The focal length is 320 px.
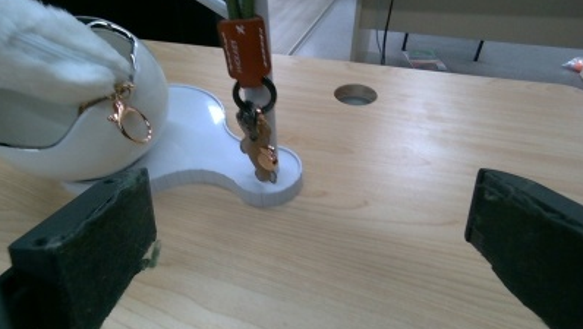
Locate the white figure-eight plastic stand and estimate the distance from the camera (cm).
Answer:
(201, 149), 28.5 cm

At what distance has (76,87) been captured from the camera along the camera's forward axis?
0.557ft

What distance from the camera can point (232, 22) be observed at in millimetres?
166

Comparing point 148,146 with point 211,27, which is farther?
point 211,27

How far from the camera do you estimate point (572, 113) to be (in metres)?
0.34

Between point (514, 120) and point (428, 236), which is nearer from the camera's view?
point (428, 236)

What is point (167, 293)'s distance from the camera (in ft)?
0.66

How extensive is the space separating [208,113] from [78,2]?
119.3 centimetres

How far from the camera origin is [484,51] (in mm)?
1901

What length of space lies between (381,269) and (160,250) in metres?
0.15

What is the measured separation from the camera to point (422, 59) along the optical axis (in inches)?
72.85

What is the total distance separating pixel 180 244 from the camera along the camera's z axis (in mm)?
226

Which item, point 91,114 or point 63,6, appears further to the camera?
point 63,6

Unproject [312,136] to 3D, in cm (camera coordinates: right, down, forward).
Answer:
(2.1, -2.8, 31.7)

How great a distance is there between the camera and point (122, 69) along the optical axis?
0.648 ft

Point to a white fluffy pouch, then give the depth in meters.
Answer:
(38, 51), 0.158 meters

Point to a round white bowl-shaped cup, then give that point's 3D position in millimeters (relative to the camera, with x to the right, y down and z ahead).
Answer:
[63, 139], at (-145, -16, 197)

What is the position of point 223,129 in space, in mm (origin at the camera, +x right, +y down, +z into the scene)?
(-66, -34, 307)

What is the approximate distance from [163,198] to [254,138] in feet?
0.34

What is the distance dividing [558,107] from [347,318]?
1.103 ft

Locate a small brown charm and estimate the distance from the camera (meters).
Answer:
(260, 146), 0.220 meters
